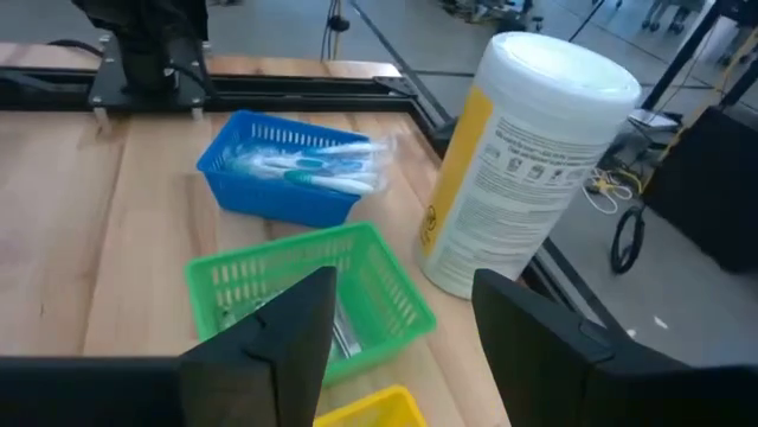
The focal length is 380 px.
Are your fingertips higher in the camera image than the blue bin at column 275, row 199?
no
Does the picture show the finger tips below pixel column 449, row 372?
no
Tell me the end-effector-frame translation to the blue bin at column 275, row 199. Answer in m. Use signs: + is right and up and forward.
-0.107, -0.060, 0.253
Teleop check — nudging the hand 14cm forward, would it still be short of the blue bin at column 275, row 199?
yes
